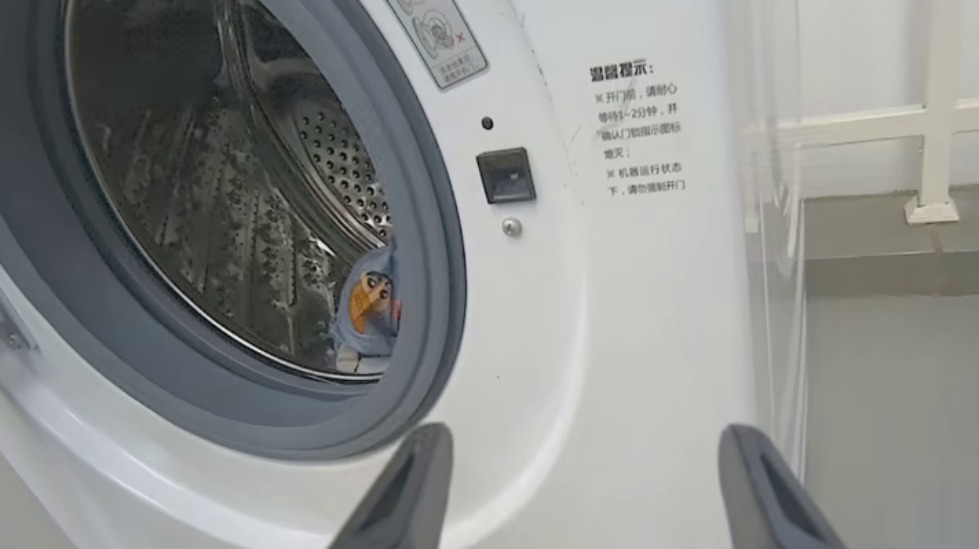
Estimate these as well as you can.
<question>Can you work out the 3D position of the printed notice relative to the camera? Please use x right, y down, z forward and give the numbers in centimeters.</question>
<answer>(2.4, -8.1, 22.2)</answer>
